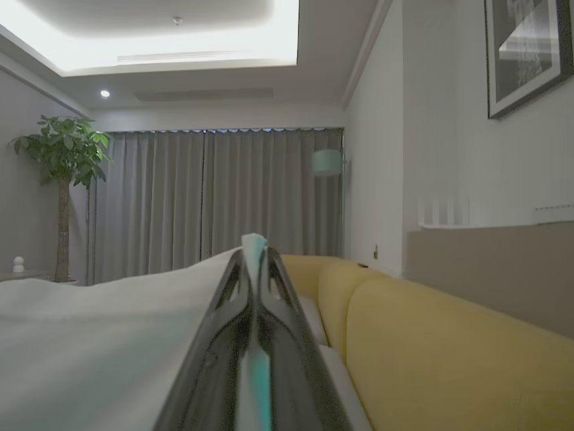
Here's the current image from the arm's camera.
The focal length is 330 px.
**Depth check: which is nearer the camera, the yellow sofa @ (480, 368) or the potted plant @ (64, 186)?**
The yellow sofa, it seems.

**Camera distance of the surface at (518, 253) (m)?**
0.88 m, roughly.

**What is the distance between the camera and the surface at (89, 25) (m)?**
It's 2.54 m away.

**Estimate, in the real 3D scene, the distance from the yellow sofa @ (480, 368) to the potted plant @ (64, 186). Measure in m.**
The distance is about 3.50 m.

**If you measured straight from the surface at (58, 153) to the surface at (517, 386) with a ruler, what would you get (m)?**
Straight line: 3.42 m.

**How far is the surface at (450, 344) from where the picture was taken (m)?**
0.64 m or so.

**please estimate depth for the surface at (517, 386)
Measure in m.**
Roughly 0.47 m from the viewpoint.

**Please determine whether the surface at (182, 167) is closer to the camera than the surface at (58, 153).**
No

